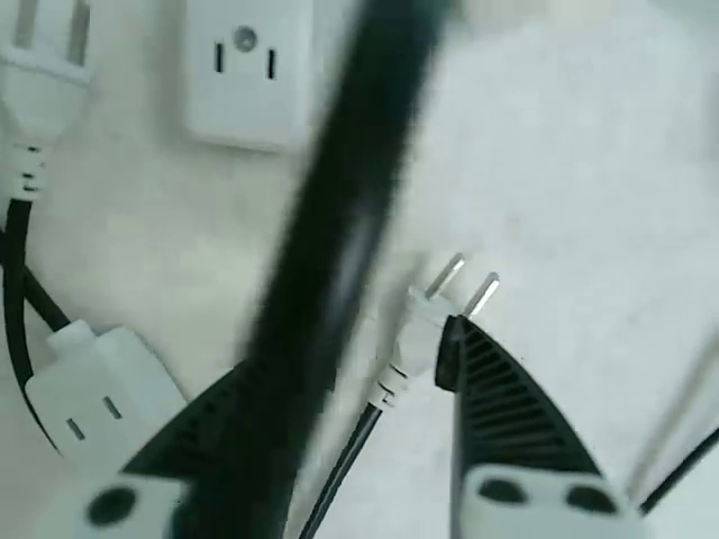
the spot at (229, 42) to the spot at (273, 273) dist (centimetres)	6.3
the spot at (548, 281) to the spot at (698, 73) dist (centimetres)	7.0
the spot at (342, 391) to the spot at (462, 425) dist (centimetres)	6.9
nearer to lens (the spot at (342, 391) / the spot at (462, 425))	spot at (462, 425)
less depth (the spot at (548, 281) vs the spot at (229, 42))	spot at (229, 42)
